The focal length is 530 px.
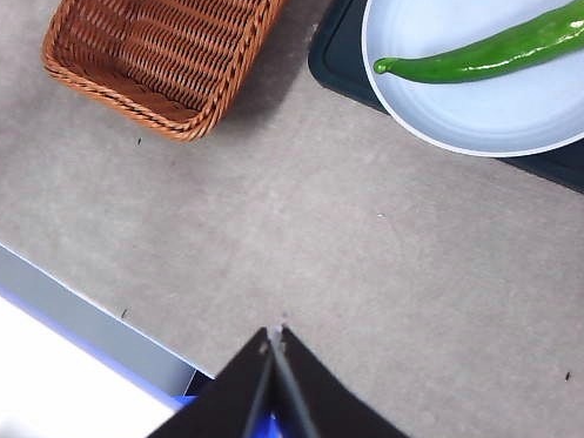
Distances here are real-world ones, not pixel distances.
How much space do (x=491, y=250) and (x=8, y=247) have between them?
17.38 inches

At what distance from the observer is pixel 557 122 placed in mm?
371

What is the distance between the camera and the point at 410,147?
0.410 metres

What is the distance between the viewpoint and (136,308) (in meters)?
0.458

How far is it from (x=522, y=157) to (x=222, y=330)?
0.260m

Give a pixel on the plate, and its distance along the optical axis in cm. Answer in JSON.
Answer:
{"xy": [441, 113], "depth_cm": 40.1}

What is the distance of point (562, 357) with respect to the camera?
35.2cm

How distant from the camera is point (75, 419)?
451 millimetres

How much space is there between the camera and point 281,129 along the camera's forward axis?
445 millimetres

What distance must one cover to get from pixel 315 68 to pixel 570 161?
0.663ft

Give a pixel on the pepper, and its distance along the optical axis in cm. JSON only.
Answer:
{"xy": [505, 45], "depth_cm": 37.3}

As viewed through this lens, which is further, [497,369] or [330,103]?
[330,103]

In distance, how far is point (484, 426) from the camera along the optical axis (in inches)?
14.10

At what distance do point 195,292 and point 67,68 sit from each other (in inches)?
8.54

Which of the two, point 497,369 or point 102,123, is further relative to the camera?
point 102,123

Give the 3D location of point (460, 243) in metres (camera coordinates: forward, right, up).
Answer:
(0.385, 0.120, -0.018)

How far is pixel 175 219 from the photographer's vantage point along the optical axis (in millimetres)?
462

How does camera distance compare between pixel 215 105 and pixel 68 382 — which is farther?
pixel 68 382

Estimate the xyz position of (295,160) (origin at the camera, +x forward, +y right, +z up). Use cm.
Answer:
(43.6, 0.3, 4.8)
